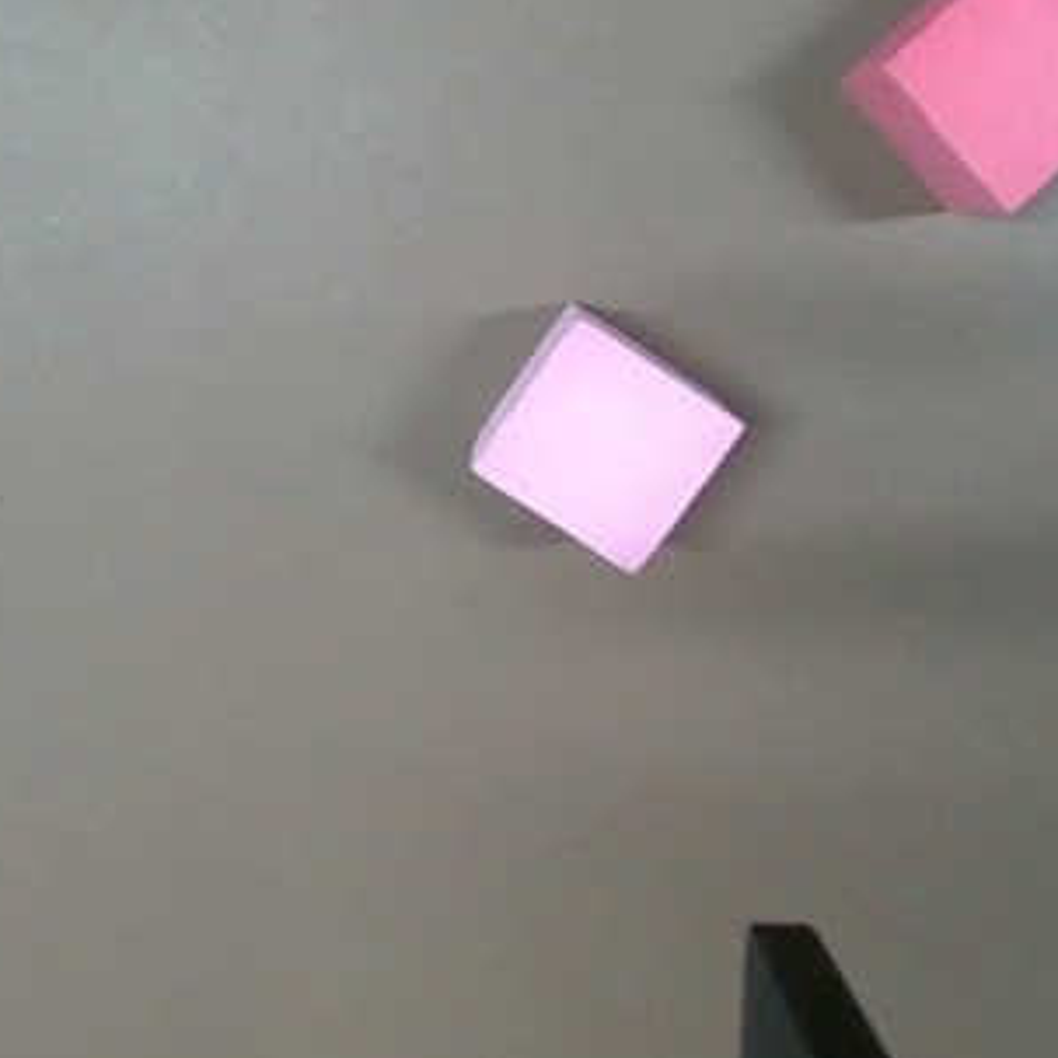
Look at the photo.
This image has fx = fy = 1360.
Estimate how far the pink block at pixel (609, 441) lies from the red block at pixel (1010, 68) in the physical scene. I need it in meters. Just the number.
Answer: 0.161
What gripper opening do I need for the pink block at pixel (609, 441)? I need it in meters. Just the number.
Answer: 0.069
Tell me how far into the scene the pink block at pixel (609, 441) sits, measured from the camera. I need it in meters. Just the number.
Answer: 0.429
